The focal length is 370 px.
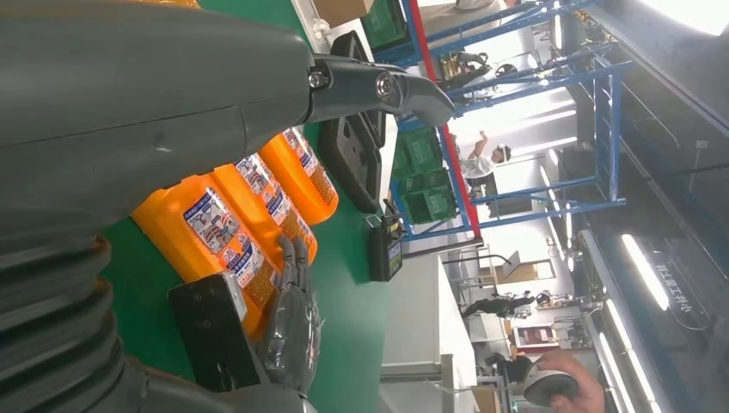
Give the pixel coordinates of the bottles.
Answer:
(215,227)

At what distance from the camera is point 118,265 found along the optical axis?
12.05 inches
